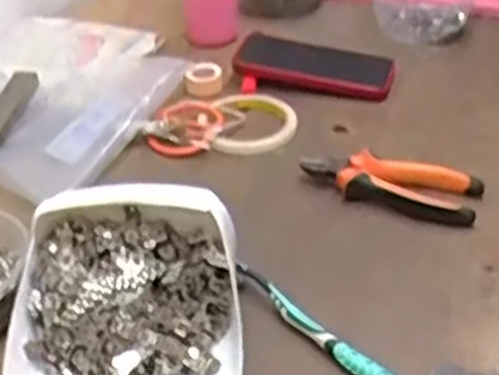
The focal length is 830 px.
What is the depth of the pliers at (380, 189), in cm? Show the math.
Edges: (301, 160), (479, 198)
Real size across the view: about 15.7 cm
Apparent size = sqrt((479 - 301)^2 + (198 - 160)^2) = 182 px
Distance from the camera = focal length * real size / apparent size = 830 * 15.7 / 182 = 71.6 cm
